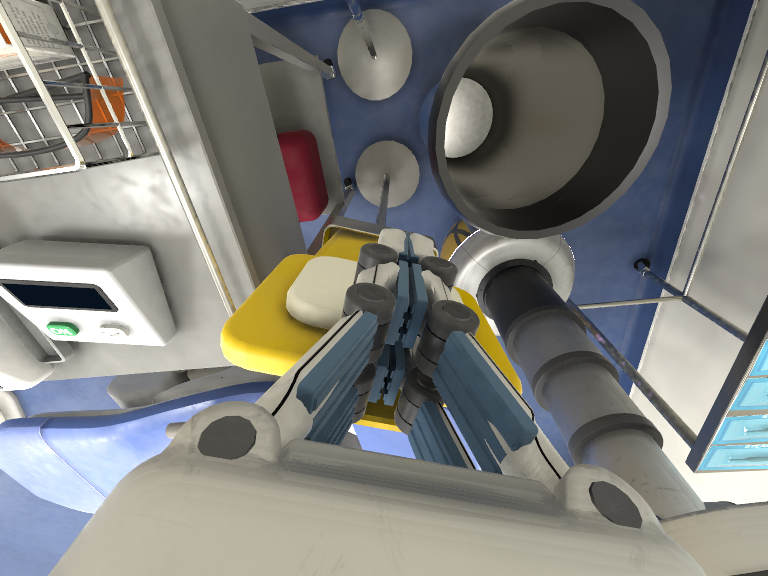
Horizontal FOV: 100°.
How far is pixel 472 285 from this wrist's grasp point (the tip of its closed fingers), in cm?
76.5

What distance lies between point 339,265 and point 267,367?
9.6 centimetres

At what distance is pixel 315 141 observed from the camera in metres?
0.791

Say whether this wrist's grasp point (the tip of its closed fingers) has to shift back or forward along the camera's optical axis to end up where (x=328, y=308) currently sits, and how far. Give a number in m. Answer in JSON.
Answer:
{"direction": "forward", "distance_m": 0.019}

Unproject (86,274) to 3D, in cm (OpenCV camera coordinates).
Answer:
(-24.3, -1.1, 26.5)

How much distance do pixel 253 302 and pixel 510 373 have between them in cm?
14.5

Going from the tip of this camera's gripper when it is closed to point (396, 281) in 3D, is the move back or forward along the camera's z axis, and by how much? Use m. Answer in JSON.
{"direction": "back", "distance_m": 0.036}

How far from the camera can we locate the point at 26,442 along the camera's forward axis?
1.057 meters

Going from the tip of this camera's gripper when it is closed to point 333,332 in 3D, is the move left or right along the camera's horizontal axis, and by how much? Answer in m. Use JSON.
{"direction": "left", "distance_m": 0.018}

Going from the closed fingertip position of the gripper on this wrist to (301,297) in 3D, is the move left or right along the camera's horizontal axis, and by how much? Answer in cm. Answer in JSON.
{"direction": "left", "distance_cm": 4.9}

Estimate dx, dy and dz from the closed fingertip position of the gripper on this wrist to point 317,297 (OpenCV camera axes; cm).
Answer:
(-4.1, 0.3, 2.7)

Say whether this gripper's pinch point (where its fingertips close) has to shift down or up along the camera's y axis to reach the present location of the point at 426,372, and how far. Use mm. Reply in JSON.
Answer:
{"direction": "down", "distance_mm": 24}

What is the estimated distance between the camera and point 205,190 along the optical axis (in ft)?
0.943

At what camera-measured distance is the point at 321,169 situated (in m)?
0.822

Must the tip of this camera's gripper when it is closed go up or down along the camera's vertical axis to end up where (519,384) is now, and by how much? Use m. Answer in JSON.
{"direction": "down", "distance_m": 0.047}

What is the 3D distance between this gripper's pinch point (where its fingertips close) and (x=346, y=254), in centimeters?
19.0

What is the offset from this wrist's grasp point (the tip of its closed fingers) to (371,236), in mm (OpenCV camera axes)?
(-21, -67, 261)

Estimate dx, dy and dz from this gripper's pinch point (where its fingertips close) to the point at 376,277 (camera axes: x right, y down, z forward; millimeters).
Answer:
(-8, -6, -40)

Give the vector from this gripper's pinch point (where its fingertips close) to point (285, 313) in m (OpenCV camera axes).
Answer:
(-0.059, 0.012, 0.028)

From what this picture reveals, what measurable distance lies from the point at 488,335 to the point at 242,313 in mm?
146
